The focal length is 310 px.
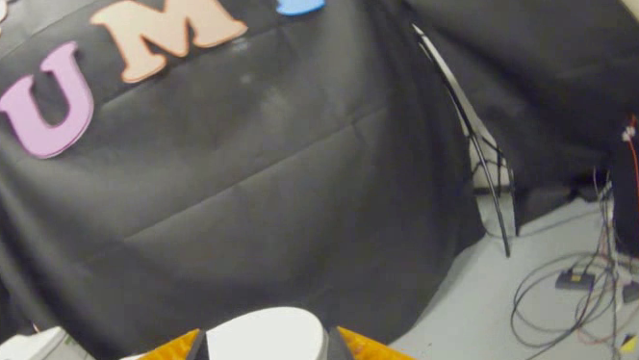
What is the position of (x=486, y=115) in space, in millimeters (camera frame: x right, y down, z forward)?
(579, -253, 930)

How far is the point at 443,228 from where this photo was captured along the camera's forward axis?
2.927 ft

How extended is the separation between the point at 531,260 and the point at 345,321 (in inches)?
25.76

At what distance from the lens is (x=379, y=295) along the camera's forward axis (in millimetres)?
791

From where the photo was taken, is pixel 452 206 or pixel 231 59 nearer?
pixel 231 59

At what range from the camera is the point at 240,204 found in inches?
27.40

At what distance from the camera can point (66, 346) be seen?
0.321 m

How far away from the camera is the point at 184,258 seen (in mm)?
660

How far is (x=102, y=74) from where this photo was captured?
623 mm

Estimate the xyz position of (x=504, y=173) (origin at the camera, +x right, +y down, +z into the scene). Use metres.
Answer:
(0.741, -0.038, 1.069)

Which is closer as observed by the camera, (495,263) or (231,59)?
(231,59)

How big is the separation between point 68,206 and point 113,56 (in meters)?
0.476

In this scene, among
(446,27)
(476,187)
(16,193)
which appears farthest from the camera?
(476,187)

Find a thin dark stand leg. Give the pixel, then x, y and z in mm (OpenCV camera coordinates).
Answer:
[487, 175], at (587, -25, 963)

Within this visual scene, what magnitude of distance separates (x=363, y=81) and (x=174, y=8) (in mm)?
580

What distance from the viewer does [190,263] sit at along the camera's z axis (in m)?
0.663

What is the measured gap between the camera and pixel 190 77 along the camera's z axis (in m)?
0.684

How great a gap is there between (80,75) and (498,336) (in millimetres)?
1306
